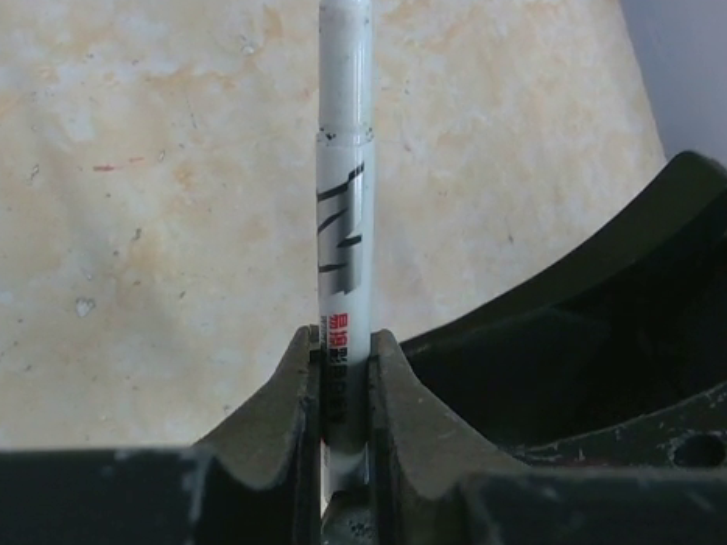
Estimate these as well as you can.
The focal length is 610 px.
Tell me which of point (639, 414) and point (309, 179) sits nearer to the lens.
point (639, 414)

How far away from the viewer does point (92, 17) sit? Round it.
~29 centimetres

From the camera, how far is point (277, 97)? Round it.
~36 centimetres

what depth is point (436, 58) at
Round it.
~44 centimetres

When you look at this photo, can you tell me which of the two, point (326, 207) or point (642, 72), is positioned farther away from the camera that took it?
point (642, 72)

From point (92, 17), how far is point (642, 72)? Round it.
~55 centimetres

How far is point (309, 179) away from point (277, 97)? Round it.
~5 centimetres

